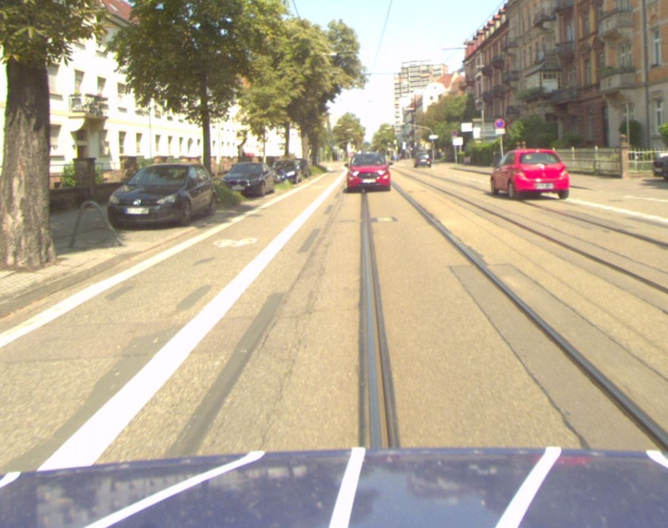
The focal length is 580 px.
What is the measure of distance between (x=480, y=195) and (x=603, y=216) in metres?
6.74

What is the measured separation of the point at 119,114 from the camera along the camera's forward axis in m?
34.9

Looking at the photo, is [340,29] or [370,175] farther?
[340,29]

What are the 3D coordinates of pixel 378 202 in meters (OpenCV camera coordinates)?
(1.47, -2.00, 18.31)

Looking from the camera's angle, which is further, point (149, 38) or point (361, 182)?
point (361, 182)

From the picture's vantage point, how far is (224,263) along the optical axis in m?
9.46

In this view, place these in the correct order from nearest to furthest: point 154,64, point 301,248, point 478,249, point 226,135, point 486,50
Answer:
point 478,249, point 301,248, point 154,64, point 226,135, point 486,50

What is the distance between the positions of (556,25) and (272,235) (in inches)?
1727

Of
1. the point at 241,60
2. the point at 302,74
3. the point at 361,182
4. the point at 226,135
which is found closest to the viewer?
the point at 241,60

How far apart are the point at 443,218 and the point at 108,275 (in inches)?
302

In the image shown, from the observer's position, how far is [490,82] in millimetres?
72809

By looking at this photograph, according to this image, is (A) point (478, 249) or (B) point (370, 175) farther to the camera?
(B) point (370, 175)

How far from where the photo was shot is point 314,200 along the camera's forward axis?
21.2 metres

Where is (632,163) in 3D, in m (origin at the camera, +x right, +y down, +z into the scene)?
(15.69, -5.21, 28.99)

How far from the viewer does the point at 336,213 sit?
16.3 meters

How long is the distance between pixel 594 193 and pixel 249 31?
1280 centimetres

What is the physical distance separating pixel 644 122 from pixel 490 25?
44.1m

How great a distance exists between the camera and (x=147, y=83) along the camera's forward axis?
18.8 meters

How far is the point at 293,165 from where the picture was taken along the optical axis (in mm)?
35538

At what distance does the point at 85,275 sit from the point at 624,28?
35407mm

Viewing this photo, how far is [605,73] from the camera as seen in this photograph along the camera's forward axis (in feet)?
116

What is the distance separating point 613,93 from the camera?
3588 centimetres

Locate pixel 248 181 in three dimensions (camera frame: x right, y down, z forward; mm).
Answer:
(-3380, -3362, 23106)
